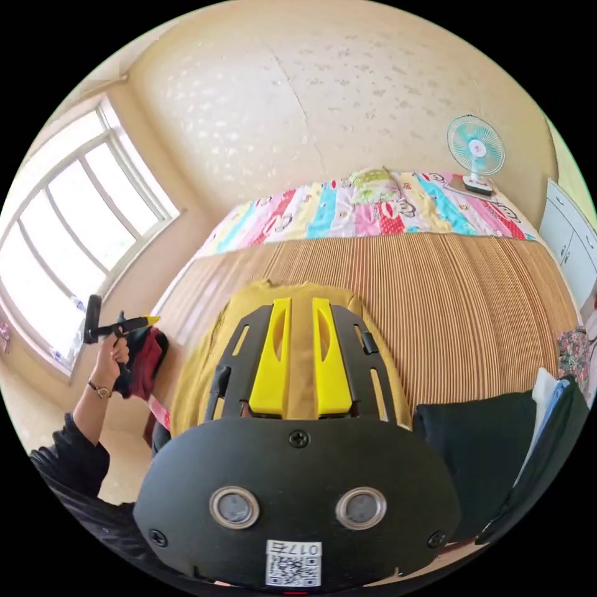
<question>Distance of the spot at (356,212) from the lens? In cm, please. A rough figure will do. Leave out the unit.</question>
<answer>79</answer>
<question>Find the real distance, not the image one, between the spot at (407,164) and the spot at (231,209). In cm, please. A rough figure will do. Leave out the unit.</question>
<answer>166</answer>
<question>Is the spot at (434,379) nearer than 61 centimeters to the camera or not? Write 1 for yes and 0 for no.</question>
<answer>1</answer>
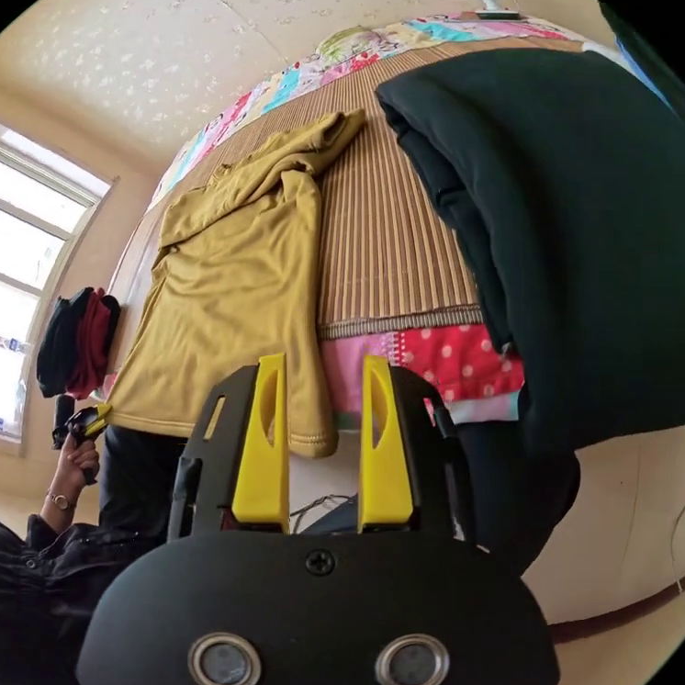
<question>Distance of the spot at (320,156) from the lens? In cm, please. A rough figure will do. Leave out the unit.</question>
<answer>33</answer>
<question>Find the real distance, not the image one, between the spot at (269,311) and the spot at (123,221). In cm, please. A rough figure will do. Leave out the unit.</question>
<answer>196</answer>
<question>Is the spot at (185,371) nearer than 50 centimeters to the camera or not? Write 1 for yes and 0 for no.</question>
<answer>1</answer>
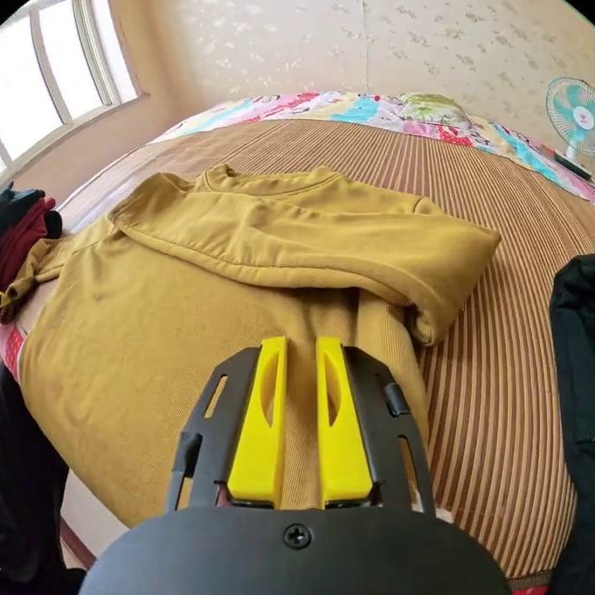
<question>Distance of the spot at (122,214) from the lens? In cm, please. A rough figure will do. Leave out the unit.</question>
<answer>31</answer>
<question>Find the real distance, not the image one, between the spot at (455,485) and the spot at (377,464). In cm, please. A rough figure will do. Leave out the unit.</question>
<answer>11</answer>
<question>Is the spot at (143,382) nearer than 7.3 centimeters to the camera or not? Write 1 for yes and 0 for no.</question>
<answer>0</answer>
